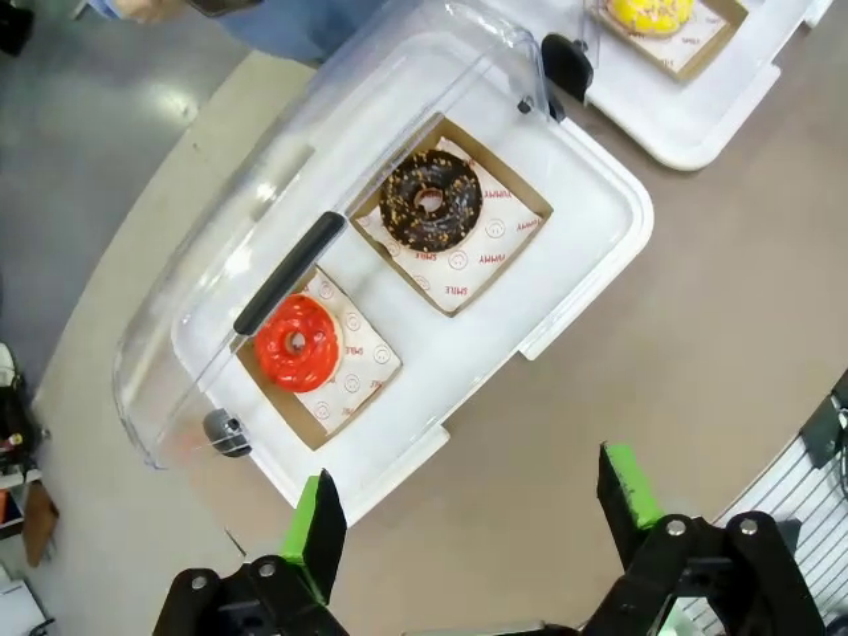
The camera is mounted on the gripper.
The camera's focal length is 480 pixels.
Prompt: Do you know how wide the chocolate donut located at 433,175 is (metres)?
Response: approx. 0.089 metres

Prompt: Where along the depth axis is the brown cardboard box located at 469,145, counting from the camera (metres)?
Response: approx. 0.410 metres

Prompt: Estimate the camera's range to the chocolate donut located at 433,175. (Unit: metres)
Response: approx. 0.412 metres

